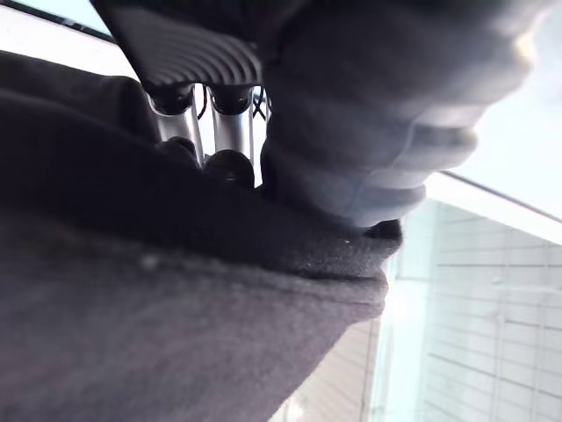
Input: Let me check the distance from pixel [441, 91] to pixel [80, 173]. Report lengths in centimeters.
Output: 6.3 cm
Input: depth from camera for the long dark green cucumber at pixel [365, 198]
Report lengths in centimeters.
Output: not visible
Input: Do you have the black cloth in sight? Answer yes or no.
Output: yes
